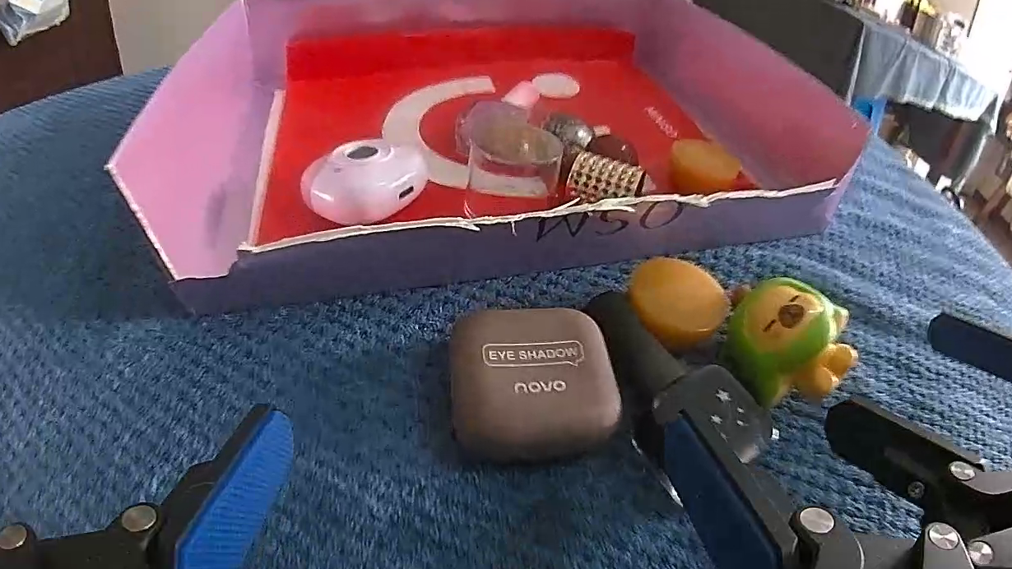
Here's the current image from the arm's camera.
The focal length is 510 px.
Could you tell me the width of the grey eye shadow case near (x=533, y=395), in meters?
Just about 0.048 meters.
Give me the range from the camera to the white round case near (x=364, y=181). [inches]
About 7.5 inches.
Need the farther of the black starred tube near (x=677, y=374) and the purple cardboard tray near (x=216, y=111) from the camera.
The purple cardboard tray is deeper.
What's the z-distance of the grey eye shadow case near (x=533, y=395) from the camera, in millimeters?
Depth: 136 millimeters.
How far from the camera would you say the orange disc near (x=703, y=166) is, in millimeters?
Maybe 229 millimeters.
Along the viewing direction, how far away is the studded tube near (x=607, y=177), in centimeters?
The studded tube near (x=607, y=177) sits about 20.5 centimeters away.
